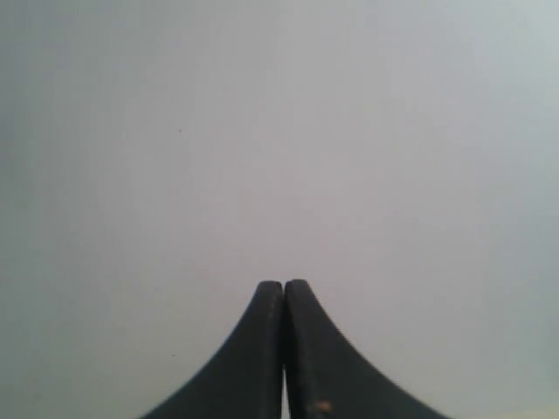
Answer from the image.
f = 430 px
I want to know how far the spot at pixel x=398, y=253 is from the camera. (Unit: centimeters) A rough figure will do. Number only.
66
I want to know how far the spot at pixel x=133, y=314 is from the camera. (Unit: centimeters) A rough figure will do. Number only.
68
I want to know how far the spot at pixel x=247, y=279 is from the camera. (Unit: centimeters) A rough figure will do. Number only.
67
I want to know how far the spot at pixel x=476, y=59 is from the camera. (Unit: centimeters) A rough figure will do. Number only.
63
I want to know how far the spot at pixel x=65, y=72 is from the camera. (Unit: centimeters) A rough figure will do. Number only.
63
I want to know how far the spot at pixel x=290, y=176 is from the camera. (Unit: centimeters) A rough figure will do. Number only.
65
